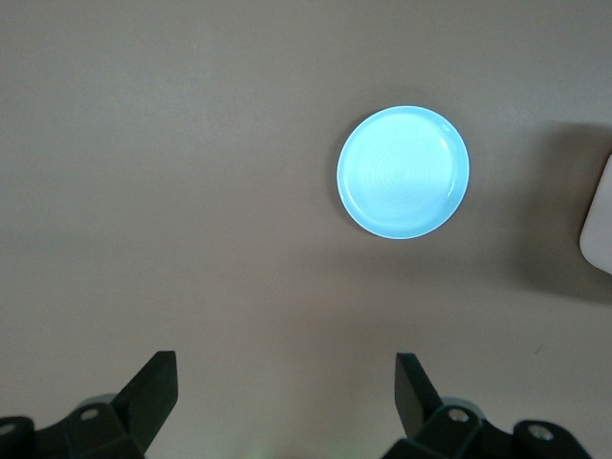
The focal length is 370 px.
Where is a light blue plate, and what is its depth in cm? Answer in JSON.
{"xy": [404, 162], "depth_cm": 53.2}
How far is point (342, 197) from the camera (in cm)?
52.6
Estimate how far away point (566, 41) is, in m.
0.500
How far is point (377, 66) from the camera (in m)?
0.508
